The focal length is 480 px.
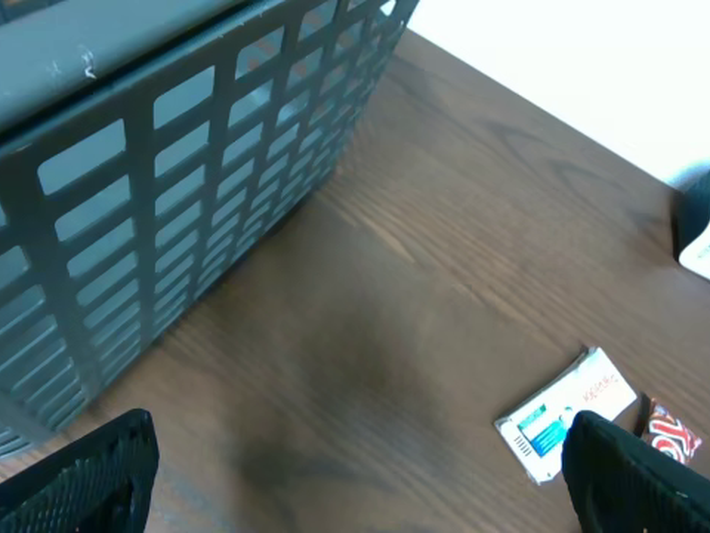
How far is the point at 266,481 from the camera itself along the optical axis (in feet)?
1.01

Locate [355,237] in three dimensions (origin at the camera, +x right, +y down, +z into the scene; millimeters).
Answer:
(1, -26, 434)

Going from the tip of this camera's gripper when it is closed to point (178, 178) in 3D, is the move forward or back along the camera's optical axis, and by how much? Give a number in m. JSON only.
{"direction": "forward", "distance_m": 0.082}

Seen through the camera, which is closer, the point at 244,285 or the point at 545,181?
the point at 244,285

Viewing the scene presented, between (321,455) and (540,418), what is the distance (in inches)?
6.56

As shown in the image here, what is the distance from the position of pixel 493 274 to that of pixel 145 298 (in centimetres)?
32.0

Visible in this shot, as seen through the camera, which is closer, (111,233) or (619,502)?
(619,502)

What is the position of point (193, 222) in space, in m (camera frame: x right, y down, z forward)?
(-0.075, -0.020, 0.223)

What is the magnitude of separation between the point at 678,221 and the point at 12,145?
680 mm

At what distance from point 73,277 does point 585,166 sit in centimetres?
59.1

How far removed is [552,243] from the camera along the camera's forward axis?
50.4 centimetres

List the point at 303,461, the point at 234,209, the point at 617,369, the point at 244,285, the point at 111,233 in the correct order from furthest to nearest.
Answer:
1. the point at 617,369
2. the point at 244,285
3. the point at 303,461
4. the point at 234,209
5. the point at 111,233

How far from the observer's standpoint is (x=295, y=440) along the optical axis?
0.33m

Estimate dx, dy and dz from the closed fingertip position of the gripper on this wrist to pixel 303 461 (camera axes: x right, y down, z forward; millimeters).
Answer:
(-34, 97, 227)

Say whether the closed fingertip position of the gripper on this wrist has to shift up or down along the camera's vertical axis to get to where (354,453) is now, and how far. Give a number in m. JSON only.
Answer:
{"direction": "down", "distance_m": 0.097}

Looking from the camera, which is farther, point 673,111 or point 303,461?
point 673,111

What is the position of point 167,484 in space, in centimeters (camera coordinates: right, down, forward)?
(-11.5, 13.4, 29.3)

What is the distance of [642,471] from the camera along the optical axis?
0.07 metres

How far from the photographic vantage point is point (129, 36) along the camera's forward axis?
88 mm

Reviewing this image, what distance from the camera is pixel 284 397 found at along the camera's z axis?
0.34m

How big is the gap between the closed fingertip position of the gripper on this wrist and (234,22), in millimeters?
105

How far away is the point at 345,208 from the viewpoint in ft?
1.47

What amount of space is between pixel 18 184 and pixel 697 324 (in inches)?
23.48

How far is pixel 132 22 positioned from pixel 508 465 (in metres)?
0.37

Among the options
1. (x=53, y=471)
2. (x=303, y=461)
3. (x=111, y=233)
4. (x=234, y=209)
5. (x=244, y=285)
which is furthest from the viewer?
(x=244, y=285)

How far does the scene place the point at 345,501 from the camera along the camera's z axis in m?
0.32

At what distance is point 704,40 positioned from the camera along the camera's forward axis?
0.50 metres
